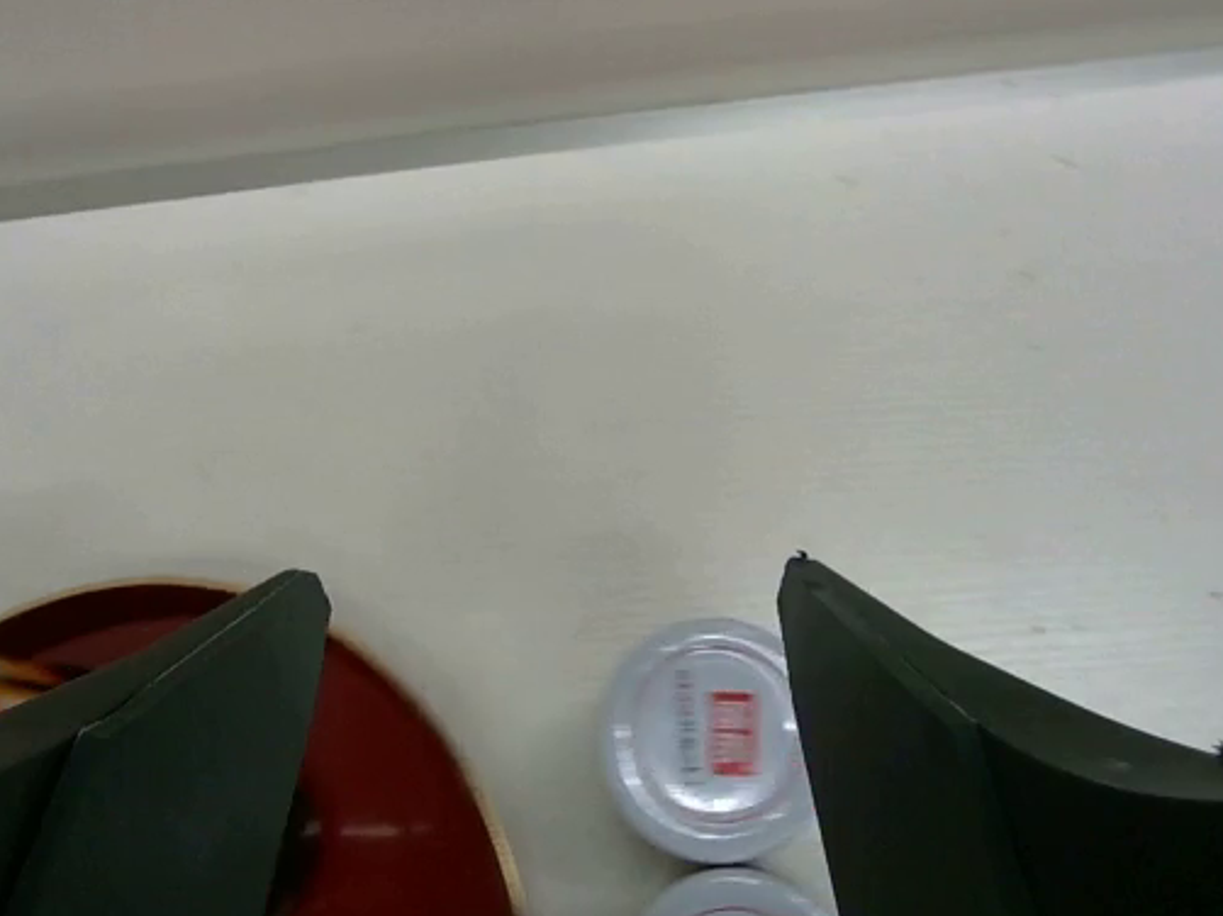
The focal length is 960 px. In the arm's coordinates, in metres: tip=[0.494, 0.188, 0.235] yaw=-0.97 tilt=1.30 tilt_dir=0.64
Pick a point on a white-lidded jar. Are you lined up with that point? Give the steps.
White-lidded jar: at (705, 766)
Spot straight below the gripper: (638, 712)
Gap right in the image ≈ 0.017 m
Gap up in the image ≈ -0.014 m
Image right, in the arm's axes = (cos(yaw), sin(yaw)) = (cos(-0.97), sin(-0.97)) = (0.565, -0.825)
Image up, in the arm's axes = (-sin(yaw), cos(yaw)) = (0.825, 0.565)
Move = gap right × image right + gap up × image up = 0.017 × (0.565, -0.825) + (-0.014) × (0.825, 0.565) = (-0.002, -0.022) m
Target = tip + move = (0.494, 0.188) + (-0.002, -0.022) = (0.492, 0.166) m
Distance to move = √((-0.002)² + (-0.022)²) = 0.022 m
Lined up (within 0.02 m)? 0.022 ≥ 0.02, so no
